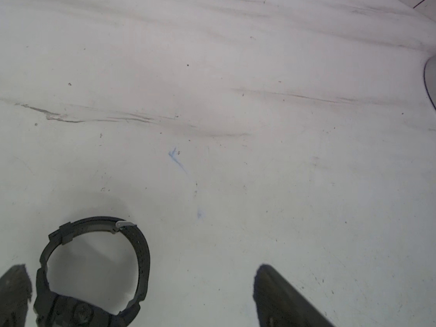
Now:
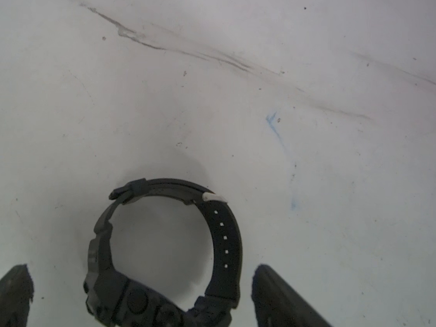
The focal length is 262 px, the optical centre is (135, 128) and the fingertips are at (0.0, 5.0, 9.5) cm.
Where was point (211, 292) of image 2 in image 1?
[134, 295]
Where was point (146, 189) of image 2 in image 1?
[72, 229]
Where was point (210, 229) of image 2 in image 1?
[134, 249]
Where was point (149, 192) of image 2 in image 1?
[76, 231]
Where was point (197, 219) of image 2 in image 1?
[125, 243]
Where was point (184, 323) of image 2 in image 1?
[95, 313]
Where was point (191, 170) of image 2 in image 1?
[114, 206]
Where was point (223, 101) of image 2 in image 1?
[133, 148]
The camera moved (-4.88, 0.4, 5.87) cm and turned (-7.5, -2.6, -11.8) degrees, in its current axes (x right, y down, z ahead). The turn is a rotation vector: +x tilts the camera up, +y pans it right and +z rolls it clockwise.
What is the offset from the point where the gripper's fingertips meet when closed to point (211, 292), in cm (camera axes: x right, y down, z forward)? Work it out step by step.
In image 1: (134, 295)
Lens distortion: small
Without the rotation = (134, 295) rotated by (7.5, 2.6, 11.8) degrees = (117, 248)
Disparity in x = 117 - 211 = -94 px
Pixels from centre = 117 - 135 = -18 px
Depth = (focal length × move right - pixels from centre × move ahead) / disparity = (262 × (-4.88) - (-18) × 5.87) / (-94) = (-1278.56 - (-105.66)) / (-94) = -1172.9 / (-94) = 12.5 cm
Right of the camera ≈ 3.6 cm
Down from the camera ≈ 7.4 cm
Offset = (right, down, depth) - fingertips = (3.6, 7.4, 12.5) - (0.0, 5.0, 9.5) = (3.6, 2.4, 3.0) cm
Between the fingers? no
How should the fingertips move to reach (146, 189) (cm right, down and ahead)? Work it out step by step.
In image 1: (72, 229)
Lens distortion: small
Without the rotation = (72, 229) rotated by (7.5, 2.6, 11.8) degrees = (72, 178)
Disparity in x = 72 - 146 = -74 px
Pixels from centre = 72 - 135 = -63 px
Depth = (focal length × move right - pixels from centre × move ahead) / disparity = (262 × (-4.88) - (-63) × 5.87) / (-74) = (-1278.56 - (-369.81)) / (-74) = -908.75 / (-74) = 12.3 cm
Right of the camera ≈ 0.5 cm
Down from the camera ≈ 2.7 cm
Offset = (right, down, depth) - fingertips = (0.5, 2.7, 12.3) - (0.0, 5.0, 9.5) = (0.5, -2.3, 2.8) cm
Between the fingers? no
